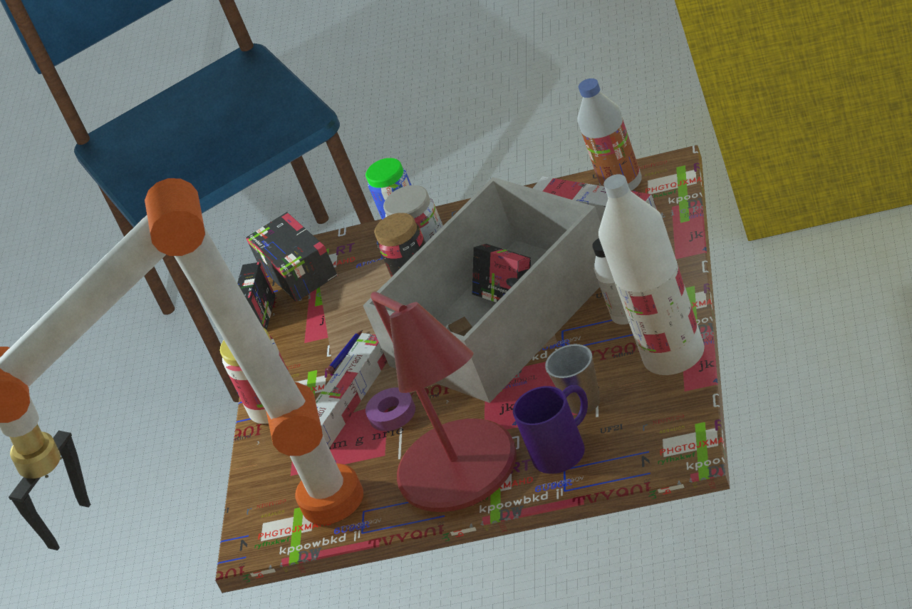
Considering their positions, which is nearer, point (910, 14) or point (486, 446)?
point (486, 446)

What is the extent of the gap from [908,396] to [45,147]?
2.373 meters

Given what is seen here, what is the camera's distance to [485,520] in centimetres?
338.2

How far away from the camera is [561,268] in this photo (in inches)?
141.80

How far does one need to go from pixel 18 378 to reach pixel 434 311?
721 mm

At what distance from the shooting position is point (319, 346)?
377.5cm

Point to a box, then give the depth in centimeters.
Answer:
(291, 256), 385.8 centimeters

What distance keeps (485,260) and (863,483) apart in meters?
0.977

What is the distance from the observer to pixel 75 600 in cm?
471.7

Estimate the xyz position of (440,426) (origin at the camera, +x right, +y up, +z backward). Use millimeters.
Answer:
(-21, -165, -3438)

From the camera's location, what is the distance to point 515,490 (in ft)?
11.184

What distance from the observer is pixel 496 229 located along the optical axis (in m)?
3.778

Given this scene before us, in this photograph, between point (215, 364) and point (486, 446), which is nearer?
point (486, 446)

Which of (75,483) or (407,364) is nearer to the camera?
(407,364)

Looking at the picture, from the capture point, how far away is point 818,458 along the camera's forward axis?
4400 mm

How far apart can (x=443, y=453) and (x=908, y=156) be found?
5.295 feet

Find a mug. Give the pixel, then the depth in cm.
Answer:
(551, 427), 335.8 cm

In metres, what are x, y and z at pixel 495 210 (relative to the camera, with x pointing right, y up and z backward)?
(0.059, 0.139, -3.766)

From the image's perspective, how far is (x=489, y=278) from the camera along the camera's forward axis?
12.129ft
